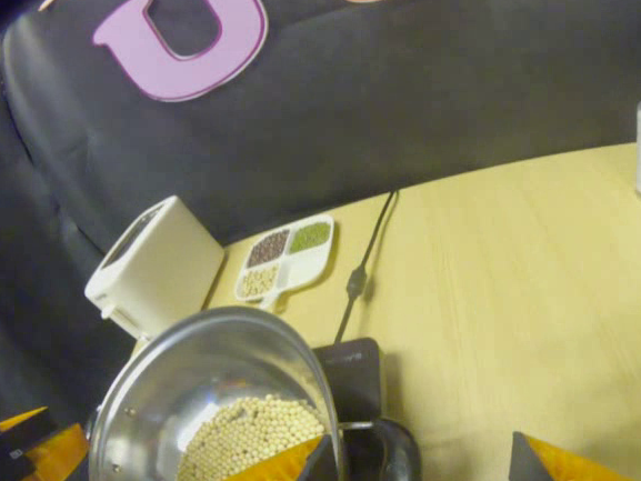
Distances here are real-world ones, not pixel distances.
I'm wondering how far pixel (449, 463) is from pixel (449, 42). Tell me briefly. Roughly 316 millimeters in a straight line.
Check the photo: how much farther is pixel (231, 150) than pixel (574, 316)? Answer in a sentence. My estimate is 168 millimeters.
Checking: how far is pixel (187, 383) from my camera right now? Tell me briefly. 217 millimeters, roughly.
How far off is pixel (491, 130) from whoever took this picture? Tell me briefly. 275 millimeters from the camera.
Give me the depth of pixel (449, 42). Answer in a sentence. That's 228 millimeters.
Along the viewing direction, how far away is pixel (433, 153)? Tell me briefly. Depth: 301 millimeters.
